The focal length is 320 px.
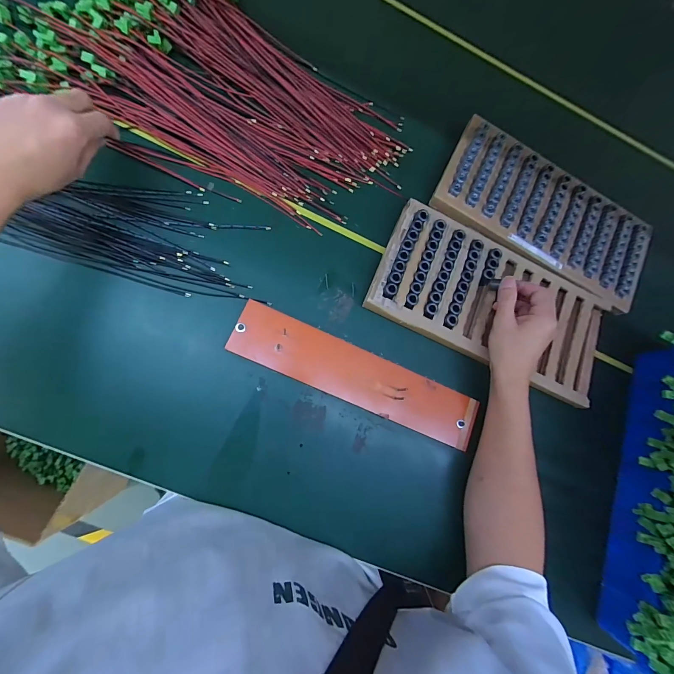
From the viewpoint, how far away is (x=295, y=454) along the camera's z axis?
411 mm

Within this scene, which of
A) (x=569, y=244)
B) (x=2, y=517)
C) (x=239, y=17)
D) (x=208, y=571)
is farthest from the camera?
(x=2, y=517)

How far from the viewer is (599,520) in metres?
0.462

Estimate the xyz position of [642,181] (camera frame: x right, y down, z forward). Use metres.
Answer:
(0.651, -0.331, 0.684)

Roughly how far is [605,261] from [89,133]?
28.52 inches

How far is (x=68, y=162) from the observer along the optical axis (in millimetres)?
322

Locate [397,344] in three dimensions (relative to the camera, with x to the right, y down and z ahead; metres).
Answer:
(0.086, 0.010, 0.452)

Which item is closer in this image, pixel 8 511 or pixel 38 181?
pixel 38 181

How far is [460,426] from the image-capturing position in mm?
441

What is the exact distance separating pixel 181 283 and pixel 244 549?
0.310 meters

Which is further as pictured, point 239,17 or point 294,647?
point 239,17

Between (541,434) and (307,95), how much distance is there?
64.9 centimetres

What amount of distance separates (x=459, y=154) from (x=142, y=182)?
0.466 metres

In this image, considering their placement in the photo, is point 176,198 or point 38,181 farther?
point 176,198

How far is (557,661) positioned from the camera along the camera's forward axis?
28.4cm

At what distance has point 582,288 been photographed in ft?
1.618

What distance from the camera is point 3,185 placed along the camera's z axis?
291mm

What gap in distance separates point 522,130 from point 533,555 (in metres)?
0.945

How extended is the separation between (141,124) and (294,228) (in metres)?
0.239

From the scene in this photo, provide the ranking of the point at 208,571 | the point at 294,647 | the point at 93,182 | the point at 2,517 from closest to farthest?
the point at 294,647, the point at 208,571, the point at 93,182, the point at 2,517

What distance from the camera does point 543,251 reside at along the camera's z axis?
505 millimetres

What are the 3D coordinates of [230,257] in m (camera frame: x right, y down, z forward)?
(-0.143, -0.106, 0.430)

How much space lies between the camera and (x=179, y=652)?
0.551 feet
